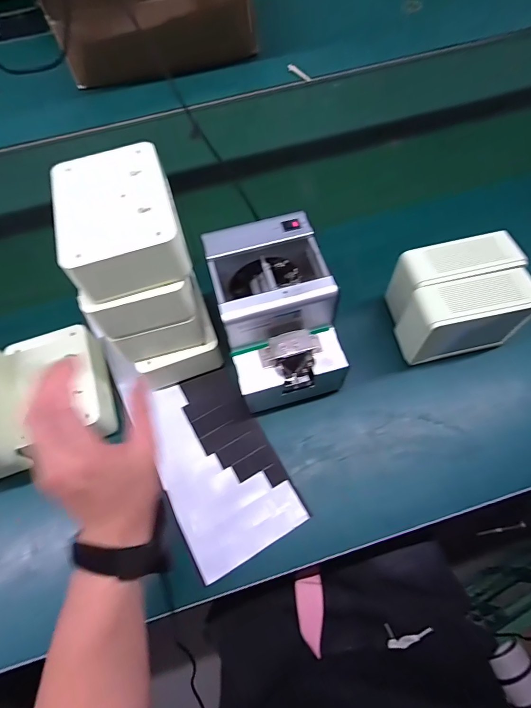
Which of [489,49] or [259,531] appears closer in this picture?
[259,531]

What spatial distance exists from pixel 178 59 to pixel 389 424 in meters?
0.89

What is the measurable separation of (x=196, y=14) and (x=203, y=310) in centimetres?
69.4

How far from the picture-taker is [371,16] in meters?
1.23

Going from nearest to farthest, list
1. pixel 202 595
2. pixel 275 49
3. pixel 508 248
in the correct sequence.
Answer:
1. pixel 202 595
2. pixel 508 248
3. pixel 275 49

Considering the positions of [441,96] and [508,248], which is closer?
[508,248]

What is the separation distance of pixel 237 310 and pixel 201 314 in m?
0.09

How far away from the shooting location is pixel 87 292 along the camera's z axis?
13.79 inches

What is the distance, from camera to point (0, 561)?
17.09 inches

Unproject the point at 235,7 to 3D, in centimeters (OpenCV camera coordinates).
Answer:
(-6.0, -68.9, 75.2)

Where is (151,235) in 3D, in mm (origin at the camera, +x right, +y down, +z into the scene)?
(-100, -104, 330)

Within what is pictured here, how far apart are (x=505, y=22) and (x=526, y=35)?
0.17 m

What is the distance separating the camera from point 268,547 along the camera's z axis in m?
0.42

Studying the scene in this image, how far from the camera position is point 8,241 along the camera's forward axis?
644 millimetres

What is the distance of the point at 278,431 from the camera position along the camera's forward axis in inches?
18.55

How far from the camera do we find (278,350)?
1.347 feet

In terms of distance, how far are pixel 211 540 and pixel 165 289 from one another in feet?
0.92

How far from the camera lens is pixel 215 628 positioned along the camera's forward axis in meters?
0.50

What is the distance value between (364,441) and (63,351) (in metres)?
0.39

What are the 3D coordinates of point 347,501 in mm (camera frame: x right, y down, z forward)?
(94, 169, 435)

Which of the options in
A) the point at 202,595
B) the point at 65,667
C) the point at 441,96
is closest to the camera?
the point at 65,667

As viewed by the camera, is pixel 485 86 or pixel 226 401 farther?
pixel 485 86

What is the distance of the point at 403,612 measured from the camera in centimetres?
46.1
